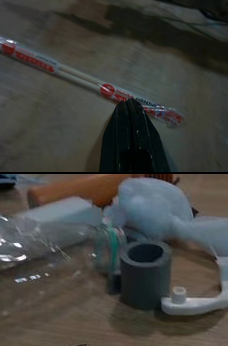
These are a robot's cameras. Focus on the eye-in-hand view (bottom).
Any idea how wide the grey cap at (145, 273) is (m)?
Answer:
0.027
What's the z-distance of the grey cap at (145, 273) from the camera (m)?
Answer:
0.203
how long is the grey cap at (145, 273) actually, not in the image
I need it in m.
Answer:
0.040
